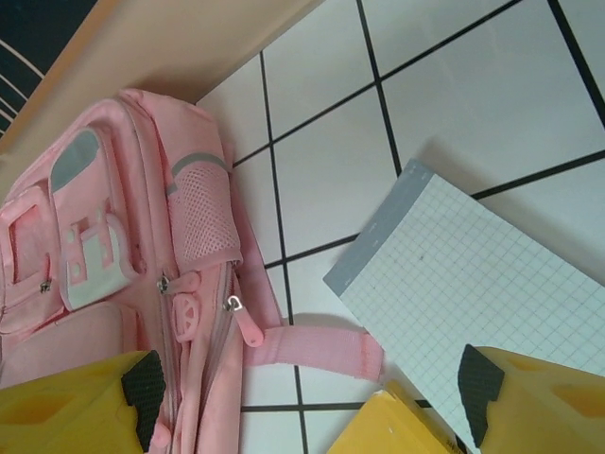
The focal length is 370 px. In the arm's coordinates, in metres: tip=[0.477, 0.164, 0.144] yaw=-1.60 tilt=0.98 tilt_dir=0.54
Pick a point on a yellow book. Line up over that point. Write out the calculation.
Yellow book: pixel (389, 425)
Going straight down, the gripper lands at: (469, 356)
Error right in the image ≈ -0.042 m
Error up in the image ≈ -0.033 m
Image right, in the arm's axes = (cos(yaw), sin(yaw)) = (cos(-1.60), sin(-1.60)) = (-0.029, -1.000)
Image up, in the arm's axes = (-sin(yaw), cos(yaw)) = (1.000, -0.029)
Move = error right · image right + error up · image up = -0.042 · (-0.029, -1.000) + (-0.033) · (1.000, -0.029) = (-0.032, 0.043) m
Goal = tip + move = (0.477, 0.164) + (-0.032, 0.043) = (0.445, 0.207) m
Distance to move = √((-0.032)² + 0.043²) = 0.054 m
Lined up already (within 0.02 m)? 0.054 ≥ 0.02, so no
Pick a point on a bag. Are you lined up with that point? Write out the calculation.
Bag: pixel (129, 250)
Going straight down, the gripper lands at: (469, 356)
Error right in the image ≈ -0.238 m
Error up in the image ≈ 0.085 m
Image right, in the arm's axes = (cos(yaw), sin(yaw)) = (cos(-1.60), sin(-1.60)) = (-0.029, -1.000)
Image up, in the arm's axes = (-sin(yaw), cos(yaw)) = (1.000, -0.029)
Move = error right · image right + error up · image up = -0.238 · (-0.029, -1.000) + 0.085 · (1.000, -0.029) = (0.092, 0.236) m
Goal = tip + move = (0.477, 0.164) + (0.092, 0.236) = (0.569, 0.400) m
Distance to move = √(0.092² + 0.236²) = 0.253 m
Lined up (within 0.02 m)? 0.253 ≥ 0.02, so no
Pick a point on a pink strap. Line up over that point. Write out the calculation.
Pink strap: pixel (347, 352)
Going straight down, the gripper lands at: (469, 356)
Error right in the image ≈ -0.073 m
Error up in the image ≈ 0.003 m
Image right, in the arm's axes = (cos(yaw), sin(yaw)) = (cos(-1.60), sin(-1.60)) = (-0.029, -1.000)
Image up, in the arm's axes = (-sin(yaw), cos(yaw)) = (1.000, -0.029)
Move = error right · image right + error up · image up = -0.073 · (-0.029, -1.000) + 0.003 · (1.000, -0.029) = (0.005, 0.073) m
Goal = tip + move = (0.477, 0.164) + (0.005, 0.073) = (0.482, 0.237) m
Distance to move = √(0.005² + 0.073²) = 0.073 m
Lined up already (within 0.02 m)? 0.073 ≥ 0.02, so no
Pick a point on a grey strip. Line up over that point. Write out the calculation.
Grey strip: pixel (414, 177)
Going straight down, the gripper lands at: (469, 356)
Error right in the image ≈ -0.012 m
Error up in the image ≈ 0.097 m
Image right, in the arm's axes = (cos(yaw), sin(yaw)) = (cos(-1.60), sin(-1.60)) = (-0.029, -1.000)
Image up, in the arm's axes = (-sin(yaw), cos(yaw)) = (1.000, -0.029)
Move = error right · image right + error up · image up = -0.012 · (-0.029, -1.000) + 0.097 · (1.000, -0.029) = (0.097, 0.009) m
Goal = tip + move = (0.477, 0.164) + (0.097, 0.009) = (0.574, 0.173) m
Distance to move = √(0.097² + 0.009²) = 0.097 m
Lined up already (within 0.02 m)? 0.097 ≥ 0.02, so no
